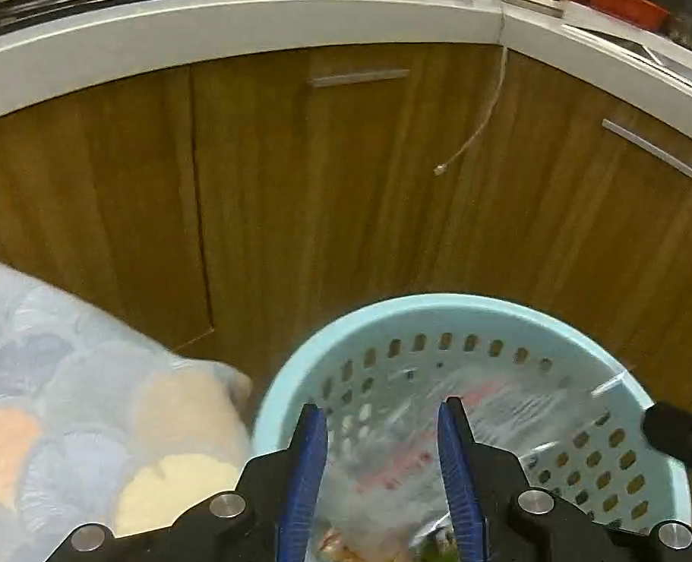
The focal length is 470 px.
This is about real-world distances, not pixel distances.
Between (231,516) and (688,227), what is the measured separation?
61.5cm

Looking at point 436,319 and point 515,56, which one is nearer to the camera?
point 436,319

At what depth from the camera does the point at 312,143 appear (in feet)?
1.698

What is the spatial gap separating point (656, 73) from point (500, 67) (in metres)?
0.231

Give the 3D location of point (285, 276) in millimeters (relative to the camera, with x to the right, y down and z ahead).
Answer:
(-81, -6, 622)

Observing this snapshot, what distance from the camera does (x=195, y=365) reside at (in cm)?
21.3

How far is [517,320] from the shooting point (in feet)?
1.074

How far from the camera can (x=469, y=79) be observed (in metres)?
0.621

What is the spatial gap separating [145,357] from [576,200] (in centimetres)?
59.7

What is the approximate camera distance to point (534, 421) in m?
0.350

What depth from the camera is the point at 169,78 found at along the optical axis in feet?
1.173

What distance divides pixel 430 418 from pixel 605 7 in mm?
1060

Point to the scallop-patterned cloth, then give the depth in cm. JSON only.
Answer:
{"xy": [28, 406], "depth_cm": 16.9}

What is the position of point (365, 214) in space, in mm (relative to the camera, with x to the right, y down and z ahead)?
(28, -95, 662)

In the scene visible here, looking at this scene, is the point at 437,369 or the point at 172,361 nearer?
the point at 172,361

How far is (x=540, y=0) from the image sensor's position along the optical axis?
74.2cm

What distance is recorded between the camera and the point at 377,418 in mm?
375
